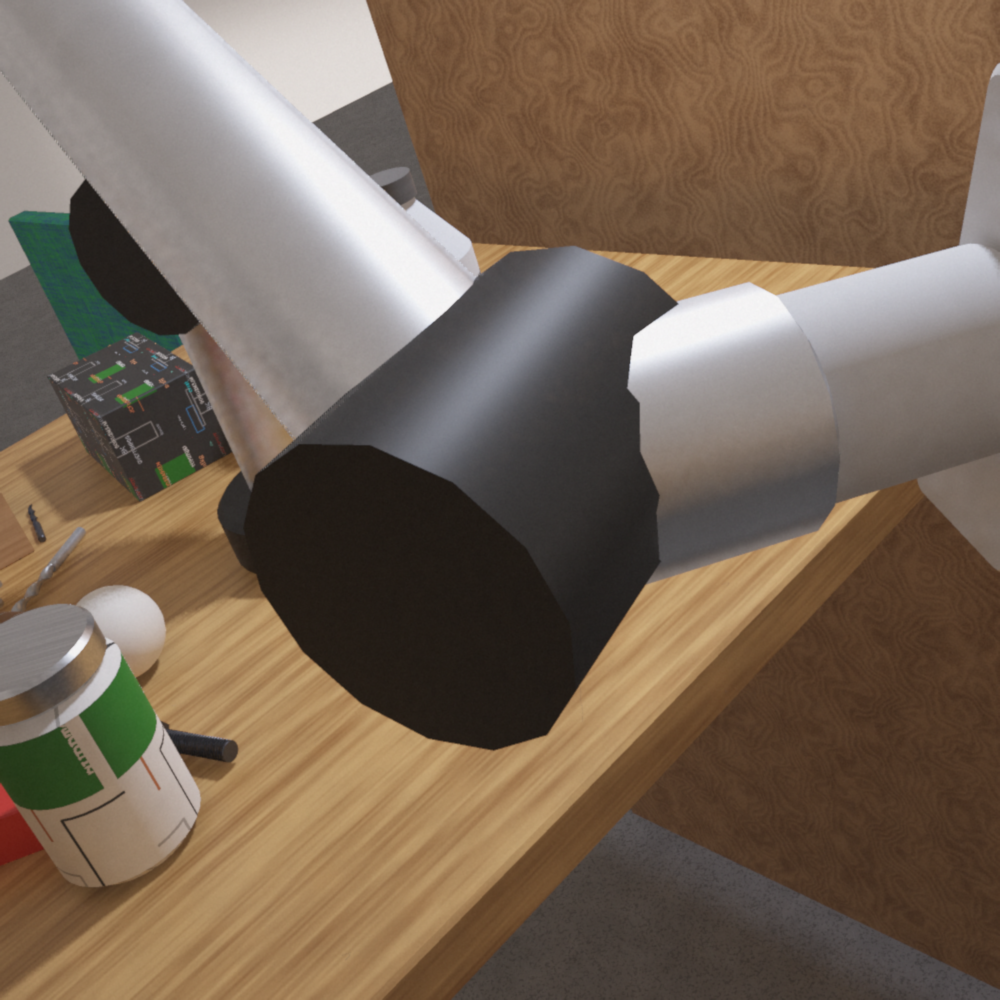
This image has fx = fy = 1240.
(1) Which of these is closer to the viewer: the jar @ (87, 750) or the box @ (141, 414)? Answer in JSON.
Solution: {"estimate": "jar"}
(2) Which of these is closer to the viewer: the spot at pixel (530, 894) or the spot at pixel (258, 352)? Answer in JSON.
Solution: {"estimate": "spot at pixel (258, 352)"}
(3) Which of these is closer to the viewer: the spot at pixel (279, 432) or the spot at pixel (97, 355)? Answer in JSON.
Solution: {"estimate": "spot at pixel (279, 432)"}
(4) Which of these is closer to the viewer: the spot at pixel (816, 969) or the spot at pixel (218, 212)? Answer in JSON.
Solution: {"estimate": "spot at pixel (218, 212)"}
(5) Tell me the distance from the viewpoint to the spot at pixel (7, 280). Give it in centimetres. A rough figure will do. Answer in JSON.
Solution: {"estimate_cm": 502}
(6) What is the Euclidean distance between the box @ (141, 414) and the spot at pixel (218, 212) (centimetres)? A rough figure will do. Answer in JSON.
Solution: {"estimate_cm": 48}
